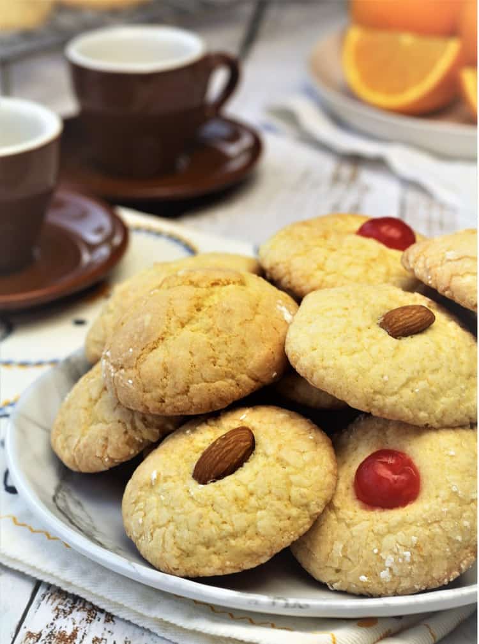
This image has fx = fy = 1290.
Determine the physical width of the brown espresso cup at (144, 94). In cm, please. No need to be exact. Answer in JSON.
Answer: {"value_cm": 8}
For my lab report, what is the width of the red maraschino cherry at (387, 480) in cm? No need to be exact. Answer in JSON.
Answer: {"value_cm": 2}
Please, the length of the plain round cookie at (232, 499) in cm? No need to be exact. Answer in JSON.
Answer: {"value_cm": 7}
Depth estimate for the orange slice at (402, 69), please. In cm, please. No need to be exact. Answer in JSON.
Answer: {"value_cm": 74}
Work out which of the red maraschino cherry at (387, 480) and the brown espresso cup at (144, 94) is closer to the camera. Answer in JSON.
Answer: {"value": "red maraschino cherry"}
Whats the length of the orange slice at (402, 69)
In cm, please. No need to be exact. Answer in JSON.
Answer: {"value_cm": 7}
